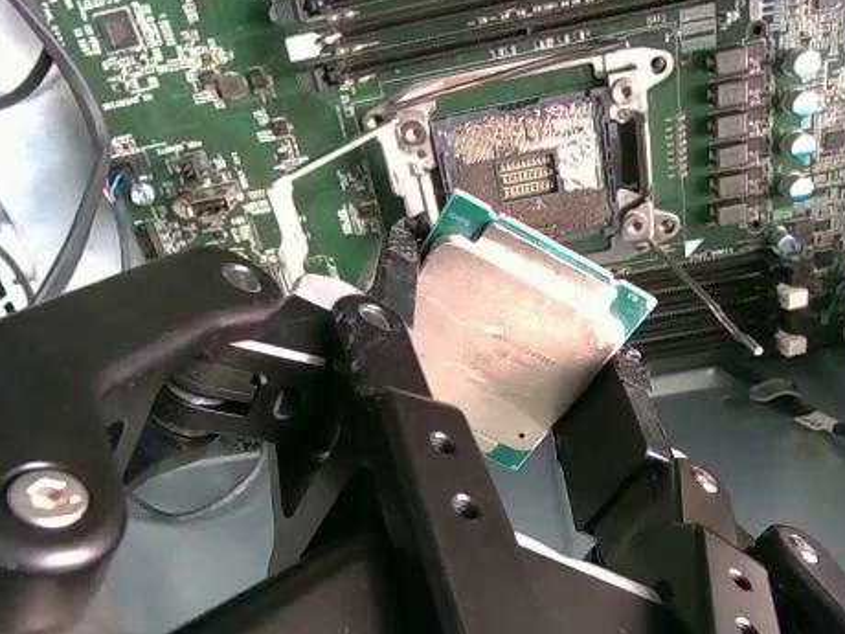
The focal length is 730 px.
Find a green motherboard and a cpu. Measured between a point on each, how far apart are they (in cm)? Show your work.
Green motherboard: pixel (142, 41), depth ≈ 23.1 cm
Cpu: pixel (528, 344), depth ≈ 14.5 cm
Gap across the image ≈ 15.2 cm
Depth gap = 23.1 - 14.5 = 8.6 cm
Total distance = √(gap across the image² + depth gap²) = √(15.2² + 8.6²) = 17.5 cm
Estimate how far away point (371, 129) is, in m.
0.244
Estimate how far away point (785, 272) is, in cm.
25.7
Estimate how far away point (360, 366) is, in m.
0.101
